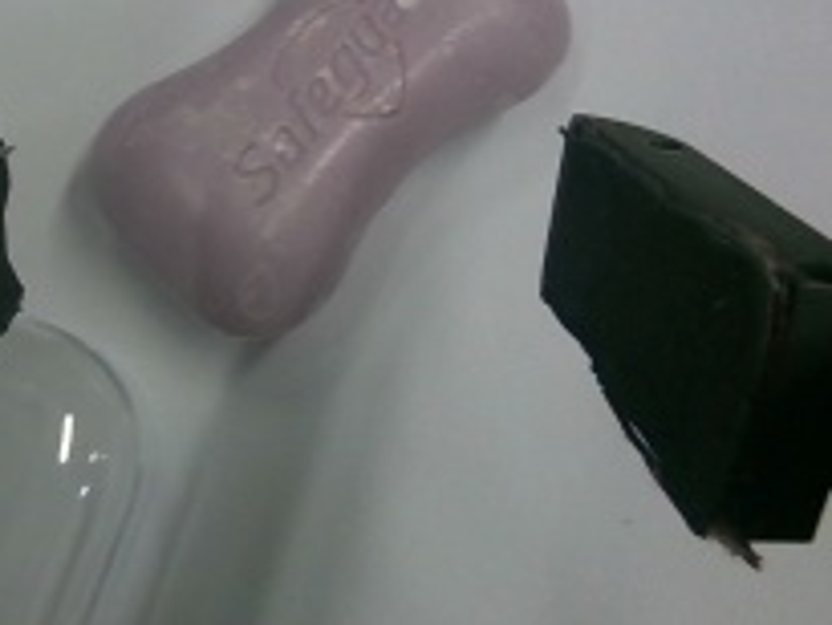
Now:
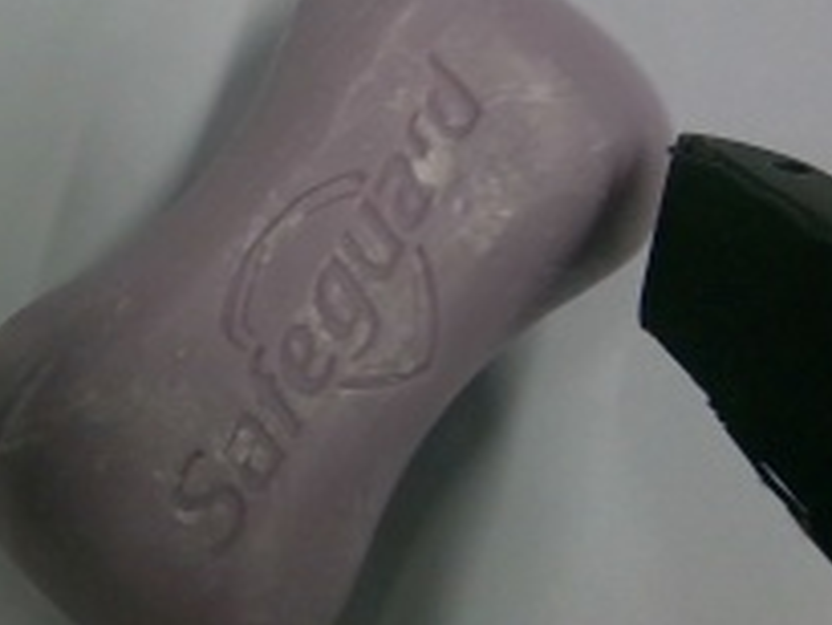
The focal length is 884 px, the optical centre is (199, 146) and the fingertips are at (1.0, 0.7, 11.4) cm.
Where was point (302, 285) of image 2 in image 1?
[322, 57]
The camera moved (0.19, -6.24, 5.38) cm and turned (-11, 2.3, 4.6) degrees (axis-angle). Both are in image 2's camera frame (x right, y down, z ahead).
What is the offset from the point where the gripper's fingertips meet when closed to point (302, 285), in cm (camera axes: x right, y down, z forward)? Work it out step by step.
Same point in image 1: (322, 57)
Lens distortion: small
Without the rotation = (322, 57) rotated by (11, -2.3, -4.6) degrees = (275, -128)
Disparity in y = -128 − 285 = -413 px
Pixels from centre = -128 − 146 = -274 px
Depth = (focal length × move down − pixels from centre × move ahead) ÷ disparity = (884 × (-6.24) − (-274) × 5.38) ÷ (-413) = (-5516.16 − (-1474.12)) ÷ (-413) = -4042.04 ÷ (-413) = 9.8 cm
Right of the camera = (x − centre x) × depth ÷ focal length = (302 − 199) × 9.8 ÷ 884 = 1.1 cm
Down from the camera = (y − centre y) × depth ÷ focal length = (285 − 146) × 9.8 ÷ 884 = 1.5 cm
Offset = (right, down, depth) − fingertips = (1.1, 1.5, 9.8) − (1.0, 0.7, 11.4) = (0.1, 0.8, -1.6) cm
Between the fingers? yes
